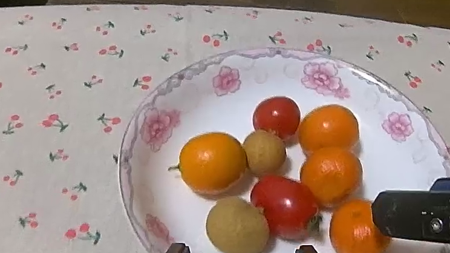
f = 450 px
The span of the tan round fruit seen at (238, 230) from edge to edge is 0.03 m.
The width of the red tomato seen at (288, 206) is 0.03 m.
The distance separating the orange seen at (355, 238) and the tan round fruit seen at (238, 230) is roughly 0.06 m.
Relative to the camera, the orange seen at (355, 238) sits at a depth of 0.22 m.
